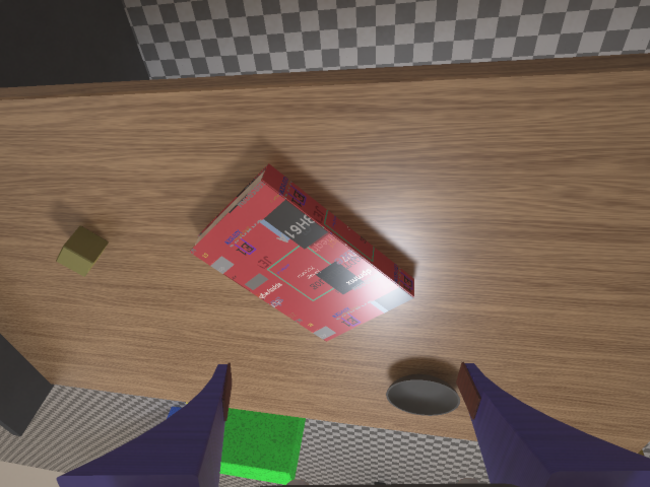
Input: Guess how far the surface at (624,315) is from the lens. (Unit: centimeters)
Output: That's 51.4 cm.
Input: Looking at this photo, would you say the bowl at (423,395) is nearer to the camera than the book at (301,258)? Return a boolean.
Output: False
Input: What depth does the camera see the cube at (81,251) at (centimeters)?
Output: Close to 52.9 cm.
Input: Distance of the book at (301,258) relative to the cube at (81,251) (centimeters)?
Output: It's about 28.6 cm.
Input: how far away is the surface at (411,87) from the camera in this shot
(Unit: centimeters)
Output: About 36.6 cm.
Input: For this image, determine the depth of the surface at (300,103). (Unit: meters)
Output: Around 0.389 m.
